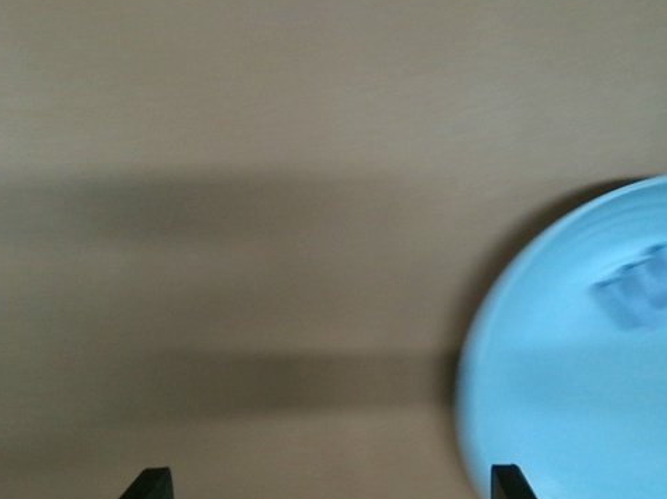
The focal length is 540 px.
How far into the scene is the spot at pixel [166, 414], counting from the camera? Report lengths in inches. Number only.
10.6
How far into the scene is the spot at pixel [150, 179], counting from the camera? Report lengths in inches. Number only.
10.0
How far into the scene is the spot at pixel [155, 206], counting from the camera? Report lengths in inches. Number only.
10.0
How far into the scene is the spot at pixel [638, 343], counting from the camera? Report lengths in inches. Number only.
9.9
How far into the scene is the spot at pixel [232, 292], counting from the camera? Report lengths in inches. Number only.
10.2
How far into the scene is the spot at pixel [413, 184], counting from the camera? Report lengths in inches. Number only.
9.8
